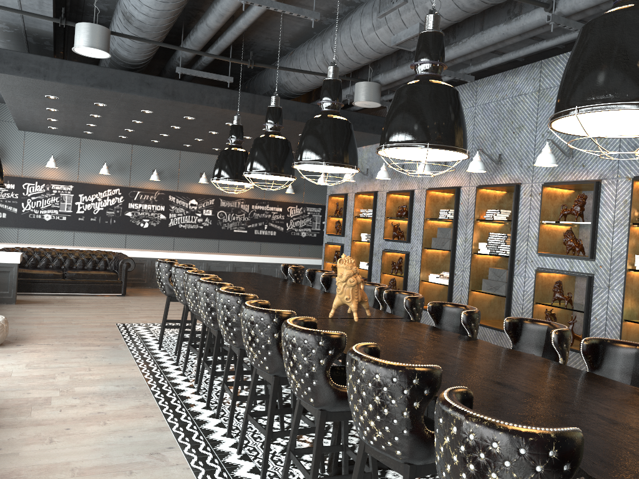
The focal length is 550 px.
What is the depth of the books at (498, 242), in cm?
717.2
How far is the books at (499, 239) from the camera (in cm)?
717.0
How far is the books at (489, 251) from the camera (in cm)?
725.0
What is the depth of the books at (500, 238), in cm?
720.2
